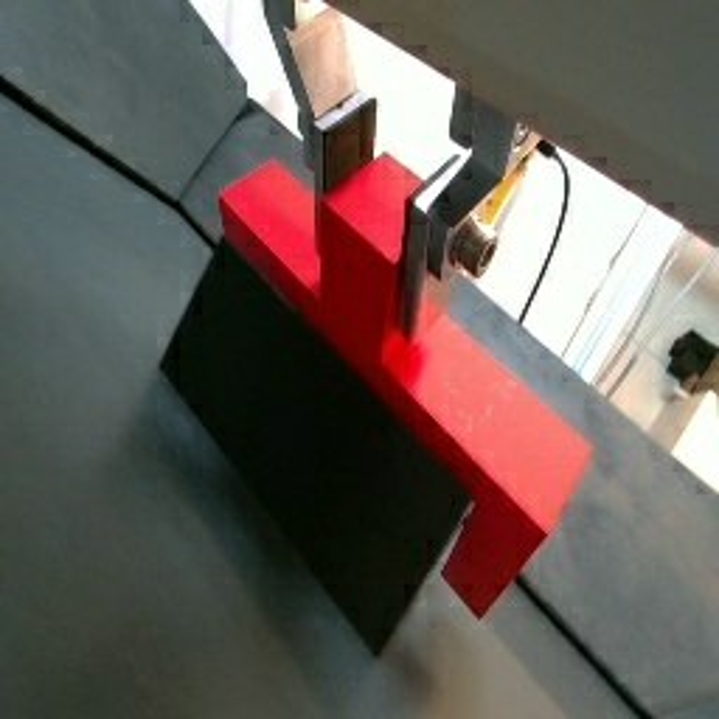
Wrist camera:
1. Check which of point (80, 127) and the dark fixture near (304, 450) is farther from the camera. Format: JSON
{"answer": "point (80, 127)"}
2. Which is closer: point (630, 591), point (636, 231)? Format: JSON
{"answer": "point (630, 591)"}
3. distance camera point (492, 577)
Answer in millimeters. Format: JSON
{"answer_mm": 149}
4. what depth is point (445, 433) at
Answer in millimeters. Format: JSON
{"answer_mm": 137}
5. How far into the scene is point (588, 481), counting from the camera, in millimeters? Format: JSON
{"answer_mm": 384}
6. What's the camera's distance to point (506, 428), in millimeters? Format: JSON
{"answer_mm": 140}
